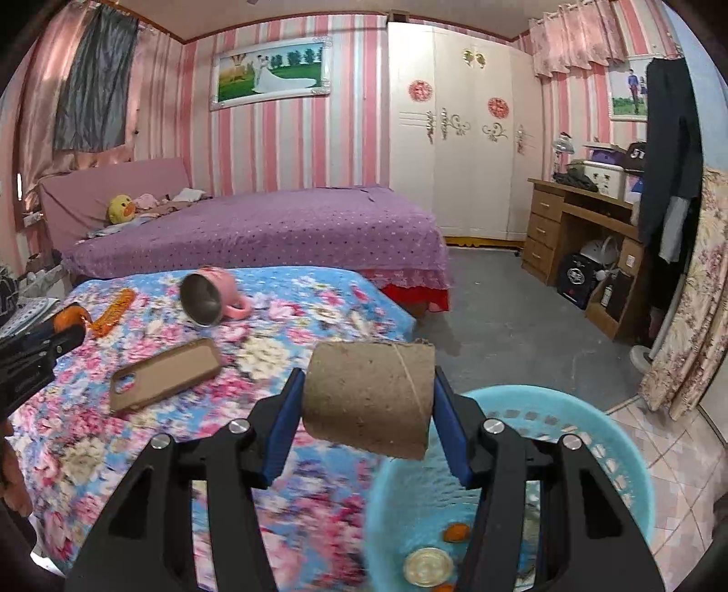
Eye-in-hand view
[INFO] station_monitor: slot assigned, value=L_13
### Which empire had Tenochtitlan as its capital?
The Aztec Empire

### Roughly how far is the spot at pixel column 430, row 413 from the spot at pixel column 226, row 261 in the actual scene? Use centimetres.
roughly 109cm

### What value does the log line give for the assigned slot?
The log line gives the value L_13.

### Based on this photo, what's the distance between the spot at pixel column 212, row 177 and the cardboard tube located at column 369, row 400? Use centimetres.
roughly 331cm

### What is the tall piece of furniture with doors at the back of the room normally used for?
It is normally used for storing clothes and other belongings.

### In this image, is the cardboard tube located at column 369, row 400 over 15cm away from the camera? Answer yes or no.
no

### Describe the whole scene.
This is a bedroom with striped wallpaper, a large bed, a wardrobe and a wooden desk. In front, a flowered cloth holds a mug and a few other small items, next to a plastic basket. A black gripper at the bottom holds a brown object between its fingers.

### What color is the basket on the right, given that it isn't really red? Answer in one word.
Turquoise

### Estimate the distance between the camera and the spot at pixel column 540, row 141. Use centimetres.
roughly 205cm

